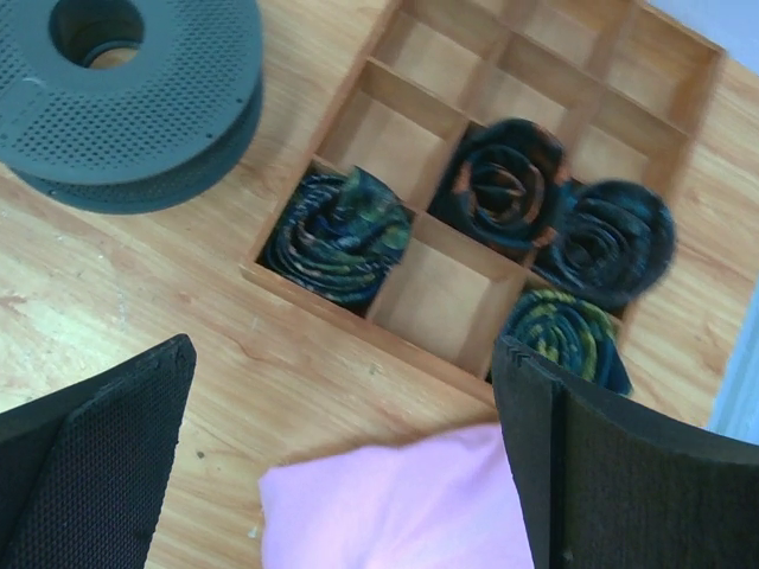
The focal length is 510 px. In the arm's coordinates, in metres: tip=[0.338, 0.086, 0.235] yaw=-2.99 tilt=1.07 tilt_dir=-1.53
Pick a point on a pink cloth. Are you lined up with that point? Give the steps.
Pink cloth: at (408, 506)
Where the gripper would land, going straight down: (294, 368)
Error right in the picture ≈ 0.074 m
Error up in the picture ≈ -0.089 m
Picture right, in the arm's axes = (cos(yaw), sin(yaw)) = (cos(-2.99), sin(-2.99)) = (-0.989, -0.151)
Picture up, in the arm's axes = (-sin(yaw), cos(yaw)) = (0.151, -0.989)
Move = error right × picture right + error up × picture up = 0.074 × (-0.989, -0.151) + (-0.089) × (0.151, -0.989) = (-0.087, 0.077) m
New position = tip + move = (0.338, 0.086) + (-0.087, 0.077) = (0.251, 0.163) m
Distance to move = √((-0.087)² + 0.077²) = 0.116 m
Lined up (within 0.02 m)? 0.116 ≥ 0.02, so no
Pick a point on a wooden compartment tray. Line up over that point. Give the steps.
Wooden compartment tray: at (514, 48)
Where the gripper would land, going straight down: (294, 368)
Error right in the picture ≈ 0.161 m
Error up in the picture ≈ 0.250 m
Picture right, in the arm's axes = (cos(yaw), sin(yaw)) = (cos(-2.99), sin(-2.99)) = (-0.989, -0.151)
Picture up, in the arm's axes = (-sin(yaw), cos(yaw)) = (0.151, -0.989)
Move = error right × picture right + error up × picture up = 0.161 × (-0.989, -0.151) + 0.250 × (0.151, -0.989) = (-0.121, -0.272) m
New position = tip + move = (0.338, 0.086) + (-0.121, -0.272) = (0.217, -0.186) m
Distance to move = √((-0.121)² + (-0.272)²) = 0.298 m
Lined up already (within 0.02 m)? 0.298 ≥ 0.02, so no
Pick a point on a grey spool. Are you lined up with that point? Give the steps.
Grey spool: at (122, 136)
Where the gripper would land, going straight down: (294, 368)
Error right in the picture ≈ -0.110 m
Error up in the picture ≈ 0.132 m
Picture right, in the arm's axes = (cos(yaw), sin(yaw)) = (cos(-2.99), sin(-2.99)) = (-0.989, -0.151)
Picture up, in the arm's axes = (-sin(yaw), cos(yaw)) = (0.151, -0.989)
Move = error right × picture right + error up × picture up = -0.110 × (-0.989, -0.151) + 0.132 × (0.151, -0.989) = (0.129, -0.114) m
New position = tip + move = (0.338, 0.086) + (0.129, -0.114) = (0.467, -0.028) m
Distance to move = √(0.129² + (-0.114)²) = 0.172 m
Lined up (within 0.02 m)? 0.172 ≥ 0.02, so no
